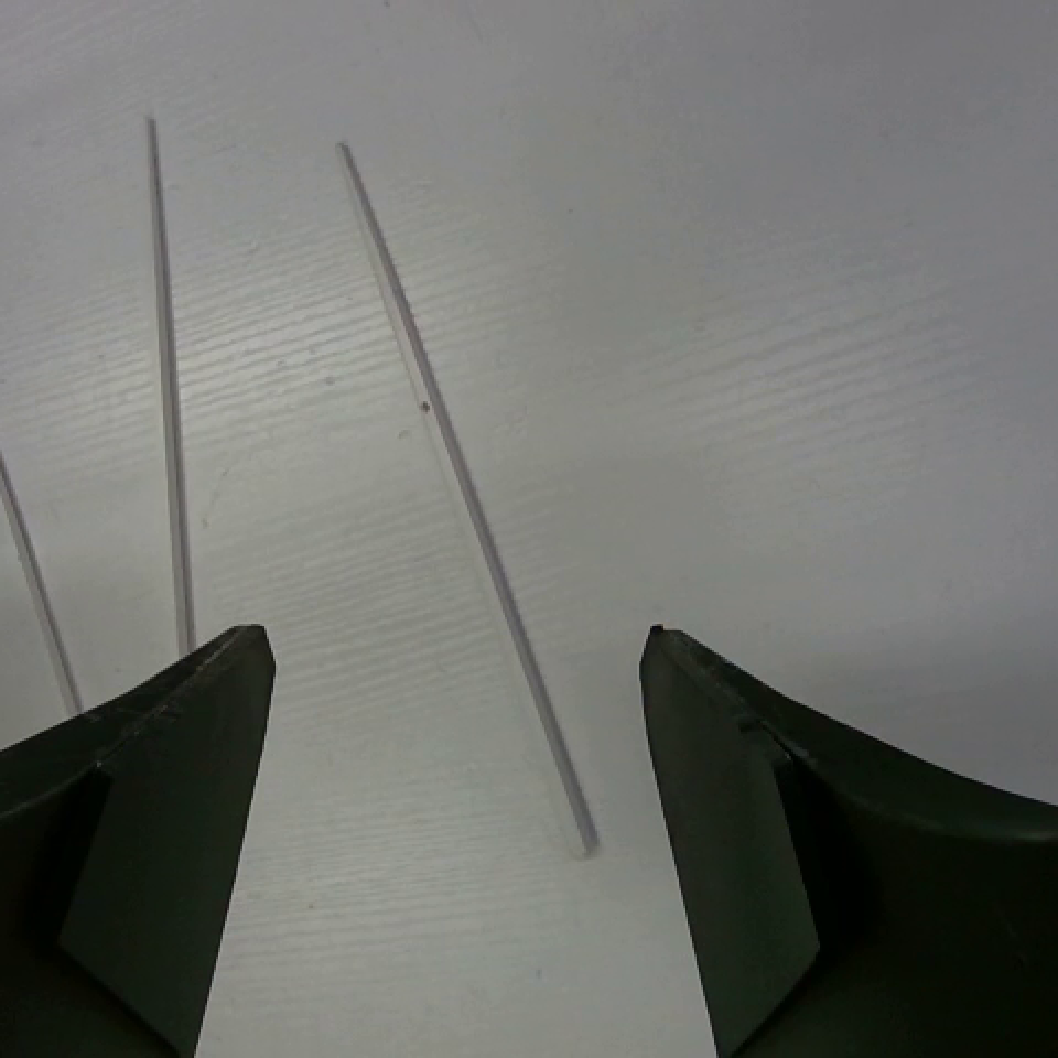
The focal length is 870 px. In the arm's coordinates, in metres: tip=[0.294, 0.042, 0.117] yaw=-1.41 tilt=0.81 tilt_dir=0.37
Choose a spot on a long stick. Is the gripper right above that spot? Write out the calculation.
Long stick: at (177, 494)
Going straight down, the gripper lands at: (539, 569)
Gap right in the image ≈ -0.120 m
Gap up in the image ≈ 0.022 m
Image right, in the arm's axes = (cos(yaw), sin(yaw)) = (cos(-1.41), sin(-1.41)) = (0.160, -0.987)
Image up, in the arm's axes = (-sin(yaw), cos(yaw)) = (0.987, 0.160)
Move = gap right * image right + gap up * image up = -0.120 * (0.160, -0.987) + 0.022 * (0.987, 0.160) = (0.003, 0.122) m
New position = tip + move = (0.294, 0.042) + (0.003, 0.122) = (0.297, 0.164) m
Distance to move = sqrt(0.003^2 + 0.122^2) = 0.122 m
Lined up (within 0.02 m)? 0.122 >= 0.02, so no
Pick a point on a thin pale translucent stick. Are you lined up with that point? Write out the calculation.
Thin pale translucent stick: at (578, 827)
Going straight down, the gripper lands at: (539, 569)
Gap right in the image ≈ 0.013 m
Gap up in the image ≈ -0.079 m
Image right, in the arm's axes = (cos(yaw), sin(yaw)) = (cos(-1.41), sin(-1.41)) = (0.160, -0.987)
Image up, in the arm's axes = (-sin(yaw), cos(yaw)) = (0.987, 0.160)
Move = gap right * image right + gap up * image up = 0.013 * (0.160, -0.987) + (-0.079) * (0.987, 0.160) = (-0.076, -0.025) m
New position = tip + move = (0.294, 0.042) + (-0.076, -0.025) = (0.218, 0.017) m
Distance to move = sqrt((-0.076)^2 + (-0.025)^2) = 0.080 m
Lined up (within 0.02 m)? 0.080 >= 0.02, so no
